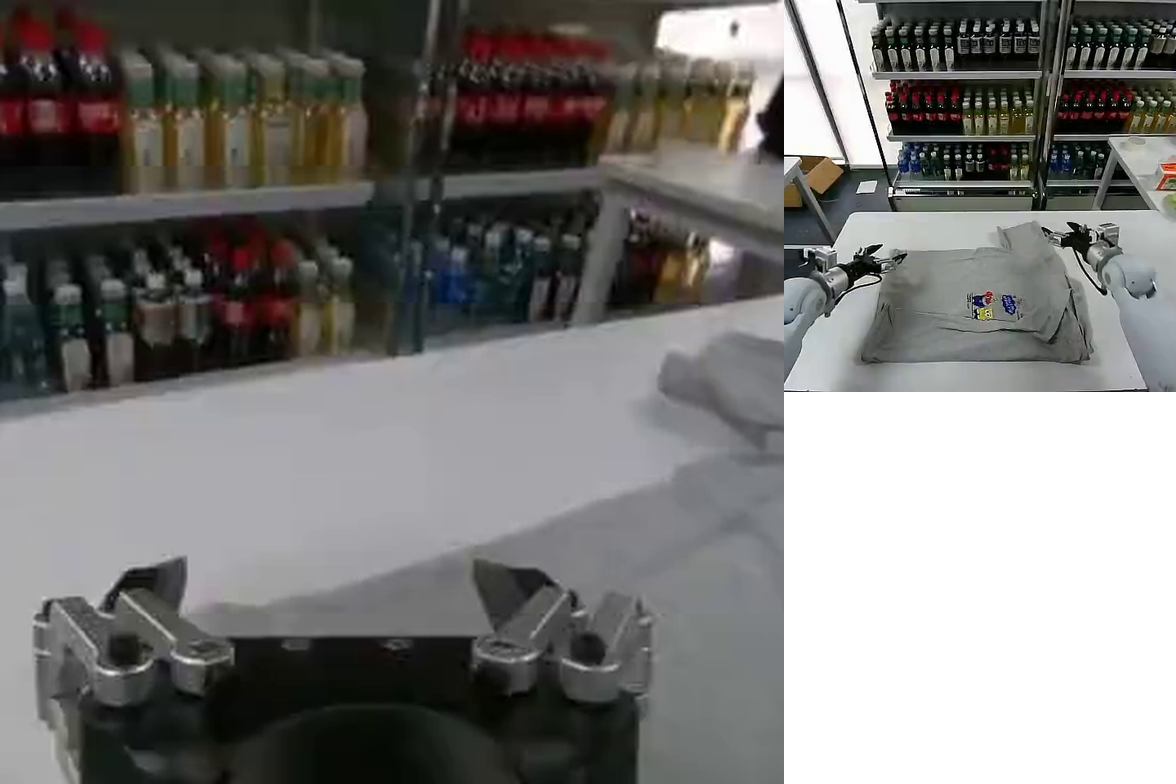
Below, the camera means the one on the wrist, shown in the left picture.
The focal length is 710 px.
depth at pixel 137,150 - 105cm
deeper of pixel 688,633 and pixel 128,257 - Pixel 128,257
depth at pixel 403,599 - 31cm
pixel 646,561 depth estimate - 36cm
distant one of pixel 742,572, pixel 401,233 - Pixel 401,233
Euclidean distance pixel 646,561 to pixel 403,599 - 13cm
